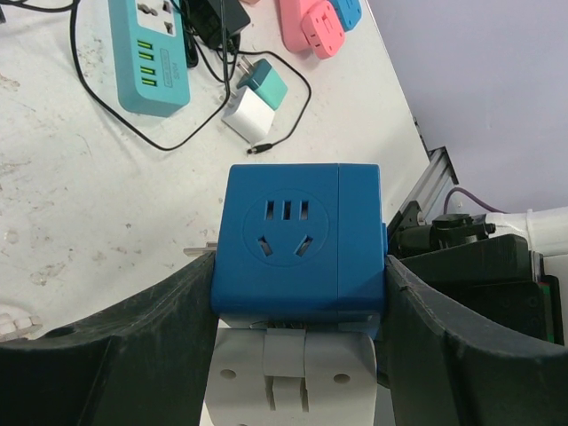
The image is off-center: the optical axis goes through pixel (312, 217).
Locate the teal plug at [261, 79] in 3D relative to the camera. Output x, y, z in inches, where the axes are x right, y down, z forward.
(-2.2, -5.8, 16.1)

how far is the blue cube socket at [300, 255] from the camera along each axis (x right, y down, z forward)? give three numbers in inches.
(-0.2, 0.5, 5.2)

